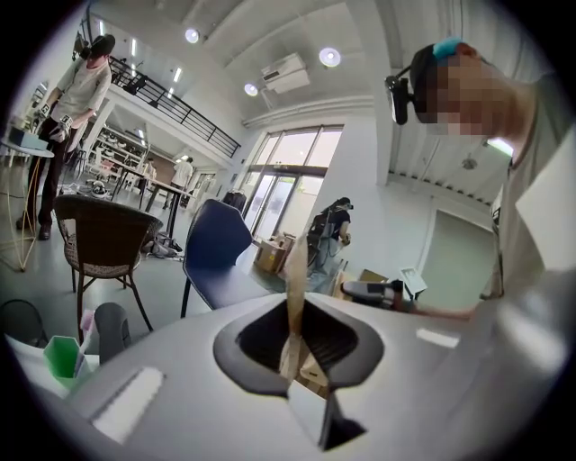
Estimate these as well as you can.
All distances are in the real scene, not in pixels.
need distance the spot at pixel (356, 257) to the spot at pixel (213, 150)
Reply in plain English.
About 20.1 feet, straight-line.

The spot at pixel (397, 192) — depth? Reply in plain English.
Maybe 7.2 feet.

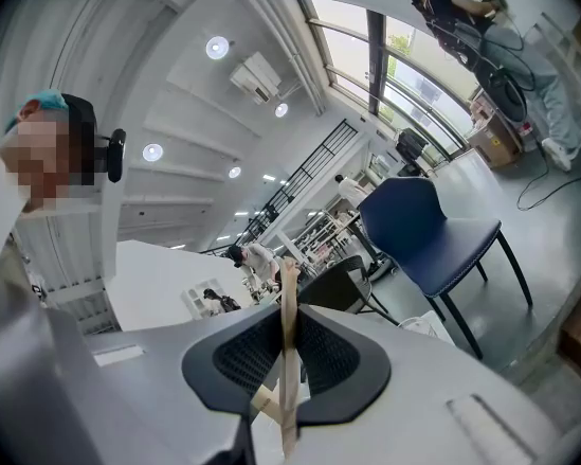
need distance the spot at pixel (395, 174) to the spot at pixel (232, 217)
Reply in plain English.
About 23.2 feet, straight-line.

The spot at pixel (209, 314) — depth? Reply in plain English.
Maybe 10.6 feet.

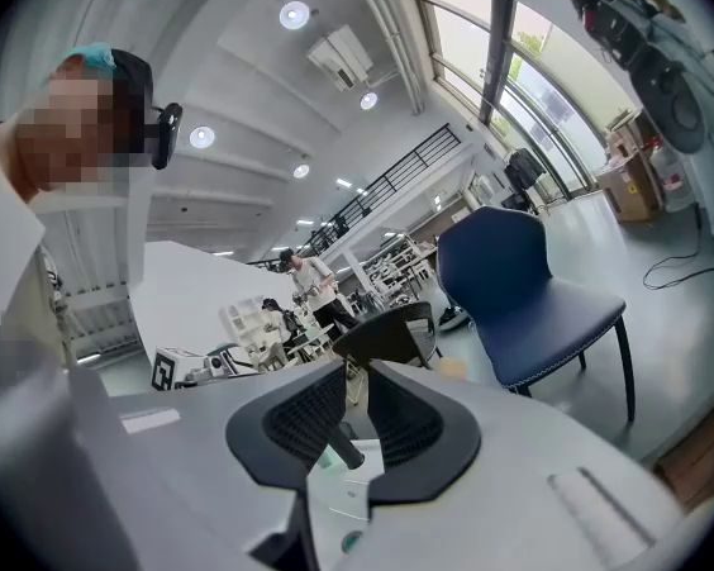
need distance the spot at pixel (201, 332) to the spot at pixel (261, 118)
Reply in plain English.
About 17.2 feet, straight-line.

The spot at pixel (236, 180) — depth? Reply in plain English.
Maybe 16.2 feet.

